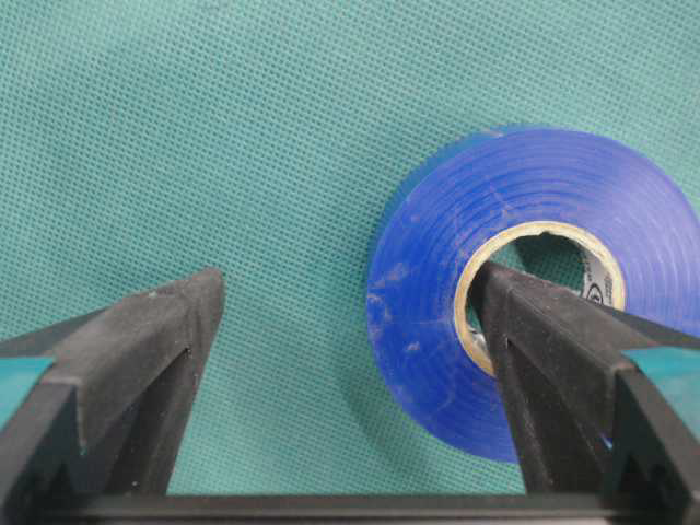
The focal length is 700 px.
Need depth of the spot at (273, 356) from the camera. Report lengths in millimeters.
173 millimeters from the camera.
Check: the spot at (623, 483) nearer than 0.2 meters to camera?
yes
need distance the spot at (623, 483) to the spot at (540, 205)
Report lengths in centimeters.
Somewhere around 6.6 centimeters.
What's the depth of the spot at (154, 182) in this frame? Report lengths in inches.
6.4 inches from the camera.
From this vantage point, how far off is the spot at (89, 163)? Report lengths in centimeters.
The depth is 16.2 centimeters.
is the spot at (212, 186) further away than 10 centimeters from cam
yes
